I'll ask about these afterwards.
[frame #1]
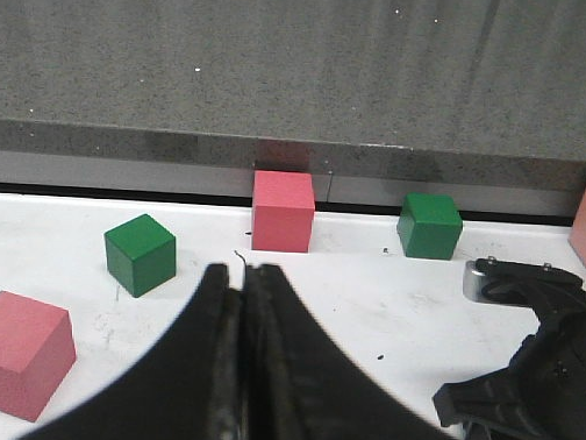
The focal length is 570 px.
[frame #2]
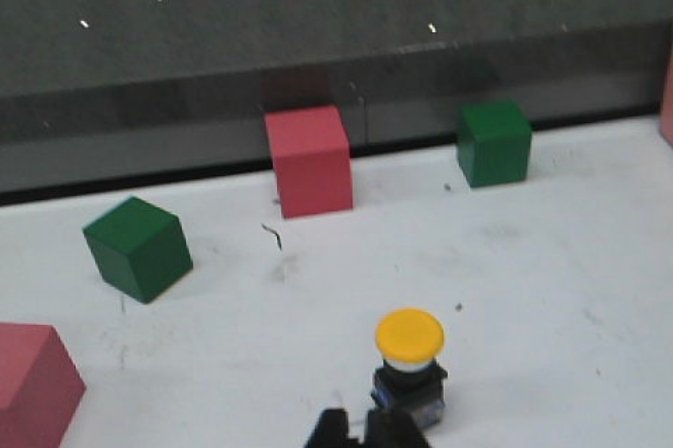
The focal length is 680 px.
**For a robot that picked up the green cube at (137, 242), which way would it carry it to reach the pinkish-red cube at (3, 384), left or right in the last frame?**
Left

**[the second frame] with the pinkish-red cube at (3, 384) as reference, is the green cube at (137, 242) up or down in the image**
Up

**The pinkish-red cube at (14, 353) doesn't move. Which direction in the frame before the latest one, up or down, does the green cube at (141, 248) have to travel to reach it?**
Down

